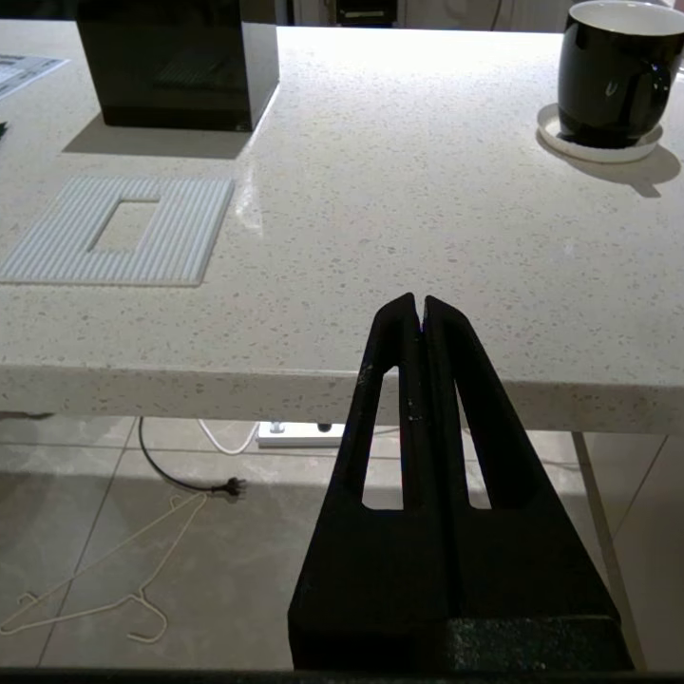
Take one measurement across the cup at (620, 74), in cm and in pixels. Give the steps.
Actual size ≈ 8.4 cm
Edges: (560, 61), (670, 86)
Size in the image = sqrt((670 - 560)^2 + (86 - 61)^2) = 113 px
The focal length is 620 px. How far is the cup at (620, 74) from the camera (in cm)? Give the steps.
Distance from the camera = focal length * actual size / size in the image = 620 * 8.4 / 113 = 46.1 cm
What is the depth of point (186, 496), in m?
1.265
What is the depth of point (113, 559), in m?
1.171
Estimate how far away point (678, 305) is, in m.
0.373
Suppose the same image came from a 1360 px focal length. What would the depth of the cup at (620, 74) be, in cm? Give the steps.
Distance from the camera = focal length * actual size / size in the image = 1360 * 8.4 / 113 = 101.1 cm
